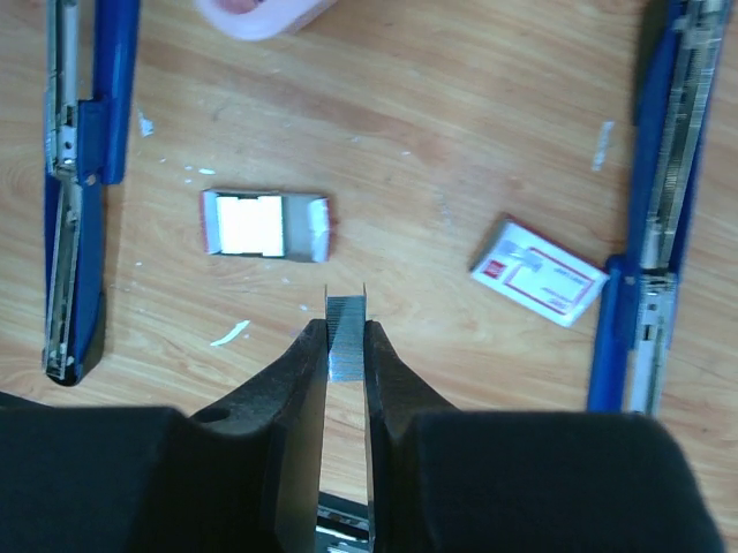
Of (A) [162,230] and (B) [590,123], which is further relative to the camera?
(A) [162,230]

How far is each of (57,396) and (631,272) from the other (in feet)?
1.293

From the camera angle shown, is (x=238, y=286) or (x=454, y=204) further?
(x=238, y=286)

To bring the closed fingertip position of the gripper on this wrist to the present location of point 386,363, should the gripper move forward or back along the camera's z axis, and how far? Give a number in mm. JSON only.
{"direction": "back", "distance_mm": 44}

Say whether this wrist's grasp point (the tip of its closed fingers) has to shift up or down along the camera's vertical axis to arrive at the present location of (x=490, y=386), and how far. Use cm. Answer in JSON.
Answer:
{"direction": "down", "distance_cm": 5.6}

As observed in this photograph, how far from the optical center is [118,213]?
0.274 meters

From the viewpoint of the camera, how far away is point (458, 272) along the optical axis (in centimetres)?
27.1

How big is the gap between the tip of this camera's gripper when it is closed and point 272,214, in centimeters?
13.0

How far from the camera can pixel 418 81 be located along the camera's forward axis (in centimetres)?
23.5

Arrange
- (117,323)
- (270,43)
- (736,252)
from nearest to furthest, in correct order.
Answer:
(270,43)
(736,252)
(117,323)

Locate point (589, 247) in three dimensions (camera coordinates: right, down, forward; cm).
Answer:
(13.0, -1.5, 25.9)

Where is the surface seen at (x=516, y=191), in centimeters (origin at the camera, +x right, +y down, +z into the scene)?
(8.4, -4.6, 25.1)

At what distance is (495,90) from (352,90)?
0.075 m

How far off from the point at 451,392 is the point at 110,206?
0.248m

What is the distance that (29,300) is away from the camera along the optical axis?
30.1 centimetres

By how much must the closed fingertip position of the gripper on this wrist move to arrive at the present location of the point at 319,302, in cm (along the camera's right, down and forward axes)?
(-2.2, -0.1, 13.6)

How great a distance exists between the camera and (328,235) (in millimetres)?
267

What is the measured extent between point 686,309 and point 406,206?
0.593ft

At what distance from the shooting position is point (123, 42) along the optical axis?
23.2cm

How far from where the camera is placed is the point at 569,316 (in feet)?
0.859

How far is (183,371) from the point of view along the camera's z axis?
0.313m

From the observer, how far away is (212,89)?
244 mm

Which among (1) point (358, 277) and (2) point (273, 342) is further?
(2) point (273, 342)

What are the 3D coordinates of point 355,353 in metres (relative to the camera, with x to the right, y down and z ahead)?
(-0.003, 0.027, 0.150)

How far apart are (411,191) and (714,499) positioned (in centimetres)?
31.1

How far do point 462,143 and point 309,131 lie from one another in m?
0.084

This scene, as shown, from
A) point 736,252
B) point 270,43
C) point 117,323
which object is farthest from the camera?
point 117,323
